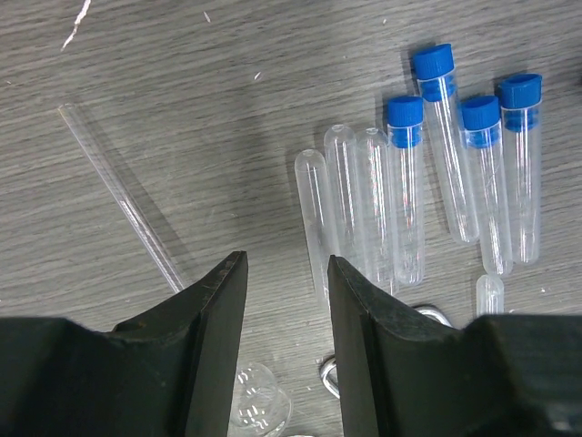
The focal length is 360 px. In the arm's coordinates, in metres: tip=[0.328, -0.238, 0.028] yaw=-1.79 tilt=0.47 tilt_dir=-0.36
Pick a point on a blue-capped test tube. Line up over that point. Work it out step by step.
Blue-capped test tube: pixel (522, 88)
Spot straight below the gripper: (284, 246)
Error right in the image ≈ 0.084 m
Error up in the image ≈ 0.069 m
Image right, in the arm's axes = (cos(yaw), sin(yaw)) = (cos(-1.79), sin(-1.79)) = (-0.217, -0.976)
Image up, in the arm's axes = (-sin(yaw), cos(yaw)) = (0.976, -0.217)
Move = error right × image right + error up × image up = 0.084 × (-0.217, -0.976) + 0.069 × (0.976, -0.217) = (0.049, -0.097) m
New position = tip + move = (0.328, -0.238) + (0.049, -0.097) = (0.377, -0.335) m
Distance to move = √(0.049² + (-0.097)²) = 0.109 m
Lined up to begin with (within 0.02 m)? 0.109 ≥ 0.02, so no
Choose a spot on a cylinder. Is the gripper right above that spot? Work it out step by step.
Cylinder: pixel (433, 63)
Spot straight below the gripper: (284, 246)
Error right in the image ≈ 0.050 m
Error up in the image ≈ 0.077 m
Image right, in the arm's axes = (cos(yaw), sin(yaw)) = (cos(-1.79), sin(-1.79)) = (-0.217, -0.976)
Image up, in the arm's axes = (-sin(yaw), cos(yaw)) = (0.976, -0.217)
Move = error right × image right + error up × image up = 0.050 × (-0.217, -0.976) + 0.077 × (0.976, -0.217) = (0.064, -0.066) m
New position = tip + move = (0.328, -0.238) + (0.064, -0.066) = (0.392, -0.304) m
Distance to move = √(0.064² + (-0.066)²) = 0.092 m
Lined up (within 0.02 m)? 0.092 ≥ 0.02, so no
